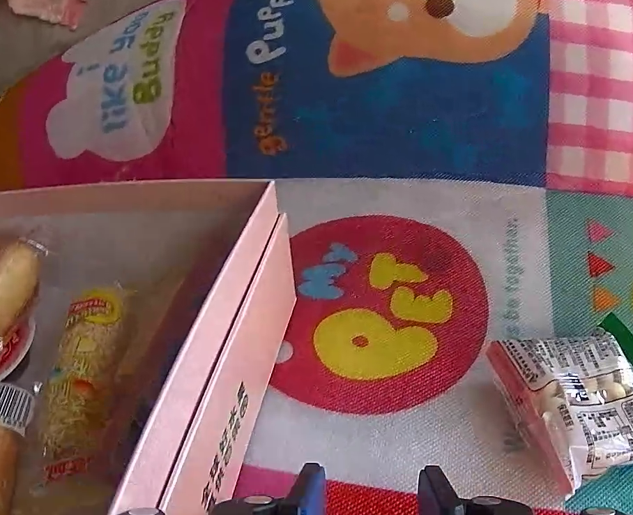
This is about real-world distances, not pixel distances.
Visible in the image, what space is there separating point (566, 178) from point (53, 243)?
287mm

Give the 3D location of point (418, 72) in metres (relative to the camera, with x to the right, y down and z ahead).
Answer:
(0.057, -0.110, 0.288)

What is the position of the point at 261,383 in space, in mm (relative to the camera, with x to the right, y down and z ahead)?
(-22, 49, 201)

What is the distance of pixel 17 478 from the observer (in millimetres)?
162

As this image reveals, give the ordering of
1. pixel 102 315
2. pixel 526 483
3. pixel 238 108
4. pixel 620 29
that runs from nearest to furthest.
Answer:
pixel 526 483 < pixel 102 315 < pixel 620 29 < pixel 238 108

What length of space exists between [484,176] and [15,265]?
0.25 m

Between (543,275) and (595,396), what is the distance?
0.09m

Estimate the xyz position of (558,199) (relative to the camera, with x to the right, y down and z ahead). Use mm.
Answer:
(138, -37, 276)

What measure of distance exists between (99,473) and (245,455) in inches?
2.18

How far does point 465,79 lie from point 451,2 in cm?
5.0

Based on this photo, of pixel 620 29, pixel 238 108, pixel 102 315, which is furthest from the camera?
pixel 238 108

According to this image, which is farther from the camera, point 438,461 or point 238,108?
point 238,108

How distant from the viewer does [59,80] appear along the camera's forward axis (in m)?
0.37

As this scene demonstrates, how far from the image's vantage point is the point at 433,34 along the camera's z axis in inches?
11.04

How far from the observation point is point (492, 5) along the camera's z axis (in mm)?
268

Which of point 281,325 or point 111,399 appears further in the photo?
point 281,325

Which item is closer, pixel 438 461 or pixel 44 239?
pixel 438 461

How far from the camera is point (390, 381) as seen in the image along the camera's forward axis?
0.21 meters

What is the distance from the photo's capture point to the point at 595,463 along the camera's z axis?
154mm

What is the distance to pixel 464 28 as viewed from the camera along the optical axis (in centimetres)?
27.4

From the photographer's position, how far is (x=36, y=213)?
24.3cm

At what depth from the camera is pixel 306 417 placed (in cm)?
19.7

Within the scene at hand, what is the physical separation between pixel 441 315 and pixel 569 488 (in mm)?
105
